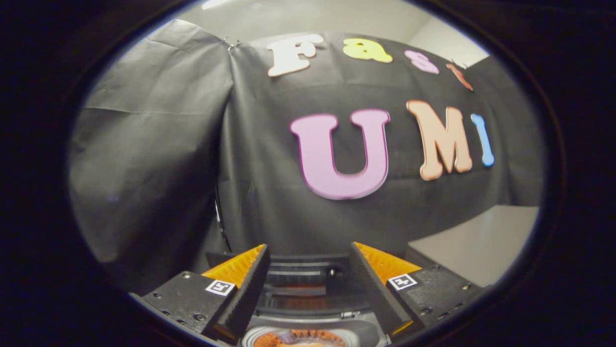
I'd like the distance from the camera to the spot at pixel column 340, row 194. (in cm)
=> 41.9 centimeters.
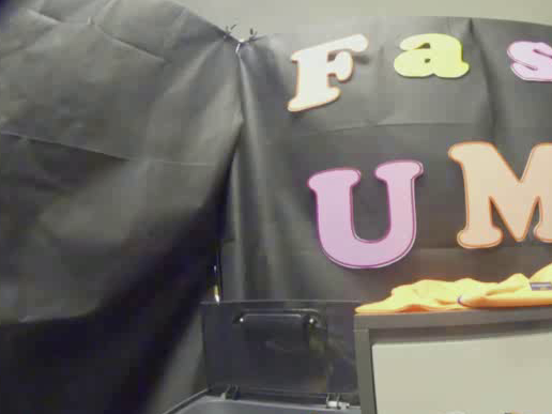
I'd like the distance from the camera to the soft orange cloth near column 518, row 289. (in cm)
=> 27.0 centimeters.
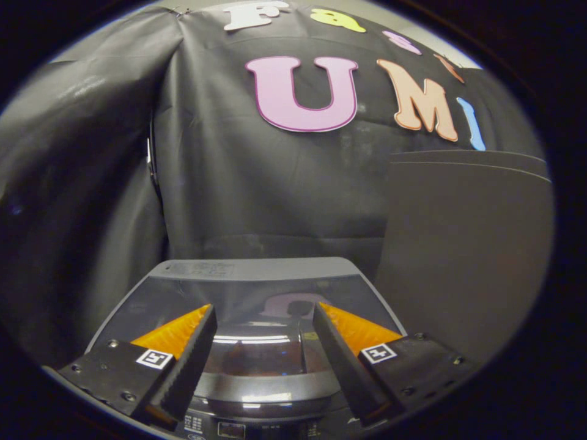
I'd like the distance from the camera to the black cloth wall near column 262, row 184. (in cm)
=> 45.9 centimeters.
